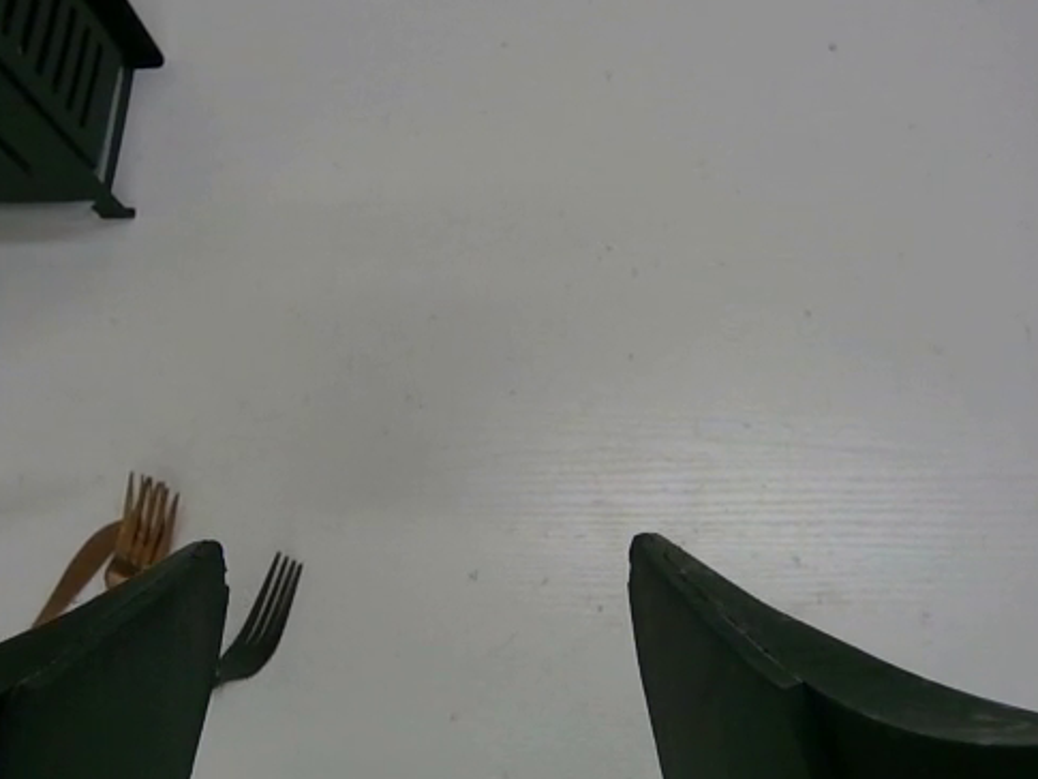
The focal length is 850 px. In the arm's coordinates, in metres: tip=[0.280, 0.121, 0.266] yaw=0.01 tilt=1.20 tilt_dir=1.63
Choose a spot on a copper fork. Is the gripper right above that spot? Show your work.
Copper fork: at (148, 503)
Spot straight below the gripper: (518, 663)
Gap right in the picture ≈ -0.179 m
Gap up in the picture ≈ 0.080 m
Picture right, in the arm's axes = (cos(yaw), sin(yaw)) = (cos(0.01), sin(0.01)) = (1.000, 0.010)
Picture up, in the arm's axes = (-sin(yaw), cos(yaw)) = (-0.010, 1.000)
Move = gap right × picture right + gap up × picture up = -0.179 × (1.000, 0.010) + 0.080 × (-0.010, 1.000) = (-0.180, 0.078) m
New position = tip + move = (0.280, 0.121) + (-0.180, 0.078) = (0.100, 0.199) m
Length of the move = √((-0.180)² + 0.078²) = 0.196 m
Lined up (within 0.02 m)? 0.196 ≥ 0.02, so no
